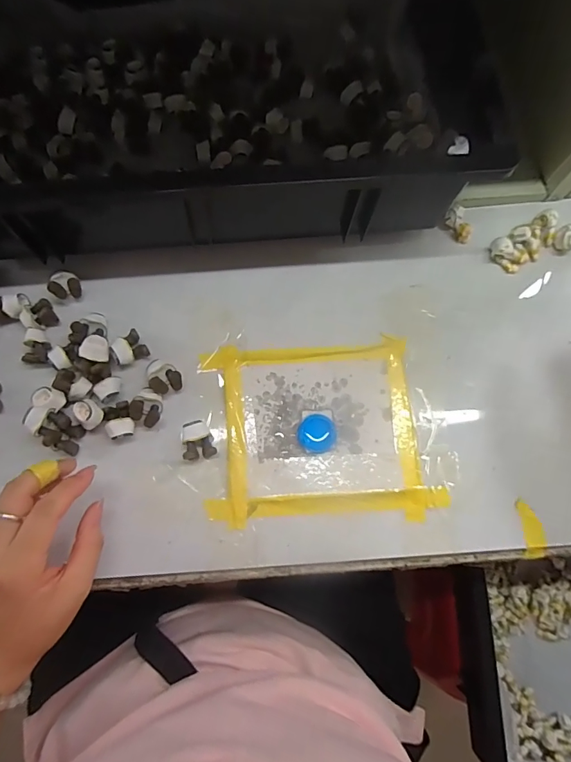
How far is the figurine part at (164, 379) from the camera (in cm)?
35.1
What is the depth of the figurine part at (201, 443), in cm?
33.8
